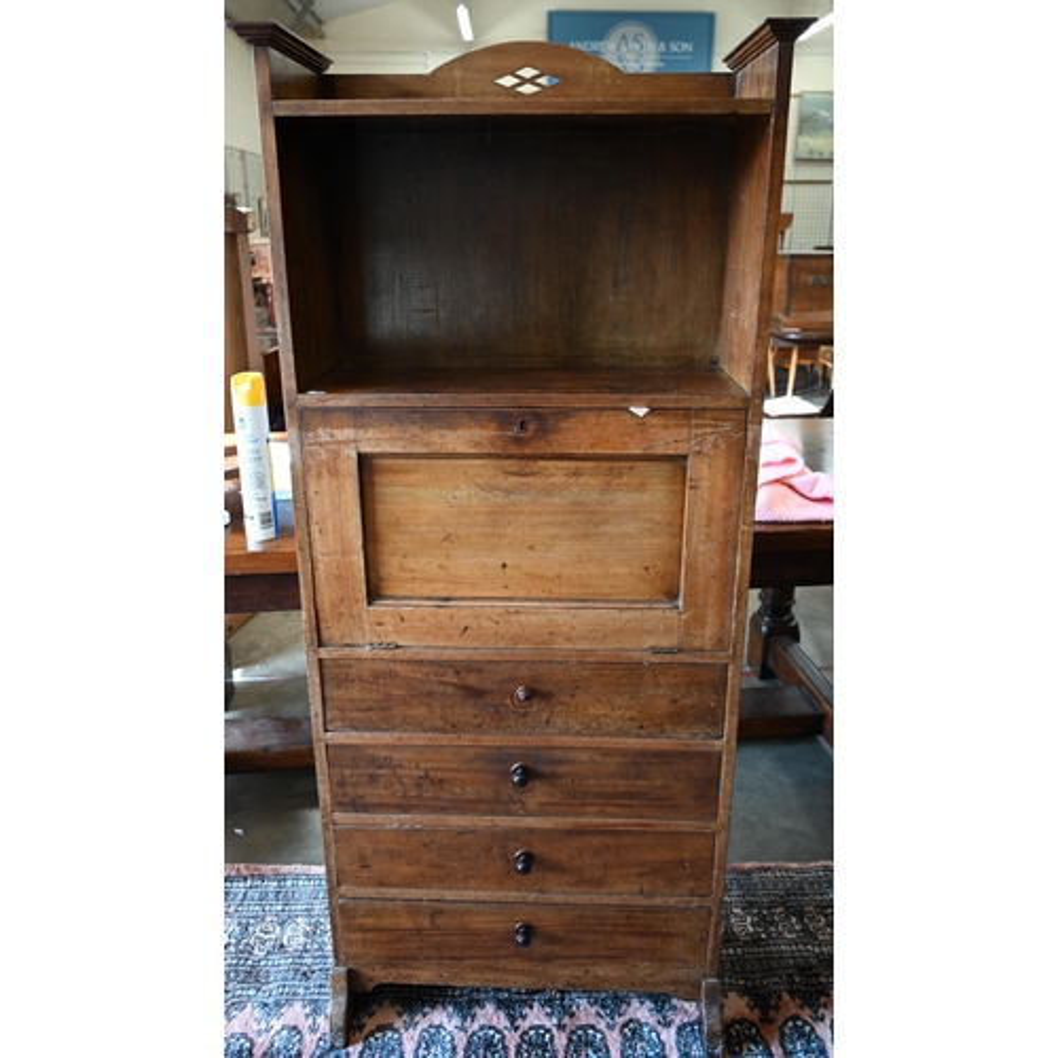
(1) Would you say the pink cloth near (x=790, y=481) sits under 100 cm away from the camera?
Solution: nope
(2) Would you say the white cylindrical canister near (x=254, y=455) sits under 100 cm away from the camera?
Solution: nope
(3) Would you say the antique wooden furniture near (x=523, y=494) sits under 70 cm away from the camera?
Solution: nope
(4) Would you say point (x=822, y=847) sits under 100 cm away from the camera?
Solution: nope
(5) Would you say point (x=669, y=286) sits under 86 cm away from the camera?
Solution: nope
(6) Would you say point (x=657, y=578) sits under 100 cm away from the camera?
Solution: nope
